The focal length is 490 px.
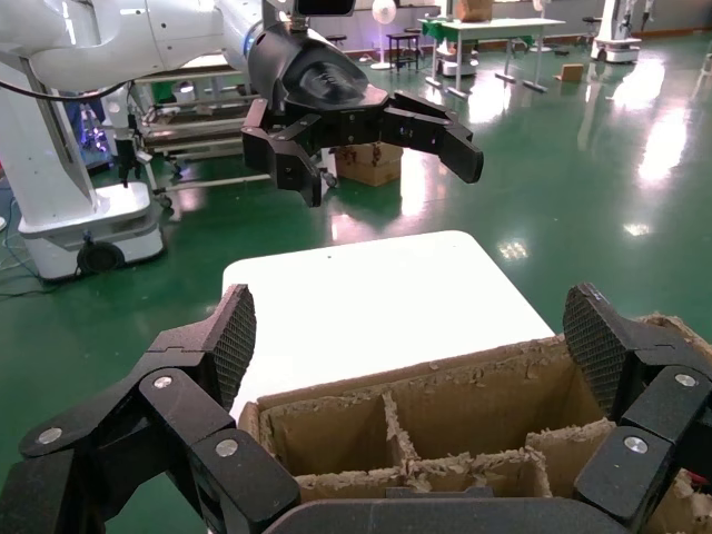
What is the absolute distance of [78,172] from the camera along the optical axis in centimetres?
206.2

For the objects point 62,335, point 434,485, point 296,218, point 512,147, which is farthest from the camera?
point 512,147

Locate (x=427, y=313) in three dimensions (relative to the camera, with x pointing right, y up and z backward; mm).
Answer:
(134, -86, -895)

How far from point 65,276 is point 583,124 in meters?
3.930

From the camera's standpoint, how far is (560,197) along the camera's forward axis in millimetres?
2899

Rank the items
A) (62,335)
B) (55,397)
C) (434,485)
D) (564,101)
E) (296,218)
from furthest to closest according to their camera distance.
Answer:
(564,101), (296,218), (62,335), (55,397), (434,485)

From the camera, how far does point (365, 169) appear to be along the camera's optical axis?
10.220ft

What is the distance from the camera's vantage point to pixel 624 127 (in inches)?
154.06

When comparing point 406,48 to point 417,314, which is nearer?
point 417,314

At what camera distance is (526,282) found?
2181 millimetres

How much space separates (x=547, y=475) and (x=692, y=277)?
2.230 metres

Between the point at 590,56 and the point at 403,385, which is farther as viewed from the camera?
the point at 590,56

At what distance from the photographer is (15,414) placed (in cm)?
168.0

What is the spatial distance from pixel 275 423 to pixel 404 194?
2.732 m

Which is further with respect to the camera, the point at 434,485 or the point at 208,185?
the point at 208,185

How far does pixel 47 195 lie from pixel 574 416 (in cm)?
219.4

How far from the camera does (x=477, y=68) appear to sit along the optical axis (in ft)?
19.830

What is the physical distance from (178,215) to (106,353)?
119.8 centimetres

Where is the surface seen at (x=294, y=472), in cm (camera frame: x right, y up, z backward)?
(-5.3, -17.9, -42.1)

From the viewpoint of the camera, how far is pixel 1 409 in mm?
1696

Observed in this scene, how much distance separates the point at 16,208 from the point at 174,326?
1.863 meters

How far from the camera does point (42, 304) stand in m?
2.223

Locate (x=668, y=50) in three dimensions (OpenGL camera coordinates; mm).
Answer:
(4284, 2972, -6455)
